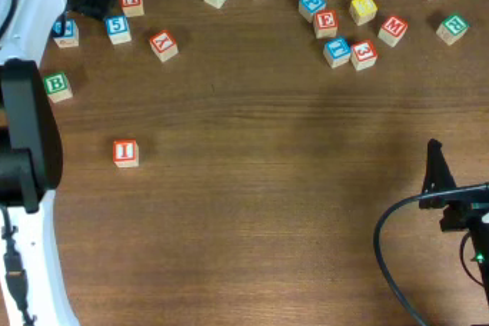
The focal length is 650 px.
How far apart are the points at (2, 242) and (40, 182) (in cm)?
7.9
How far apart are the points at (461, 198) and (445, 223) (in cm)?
5.1
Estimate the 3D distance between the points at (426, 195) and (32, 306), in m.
0.439
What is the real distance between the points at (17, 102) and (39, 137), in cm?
3.6
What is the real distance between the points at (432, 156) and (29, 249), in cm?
45.2
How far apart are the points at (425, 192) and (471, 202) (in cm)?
6.6
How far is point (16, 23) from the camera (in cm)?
62.1
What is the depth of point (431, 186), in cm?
75.7
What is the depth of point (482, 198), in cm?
70.1
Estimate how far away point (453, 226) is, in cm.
73.5
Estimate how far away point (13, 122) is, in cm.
56.5
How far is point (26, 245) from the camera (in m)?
0.613
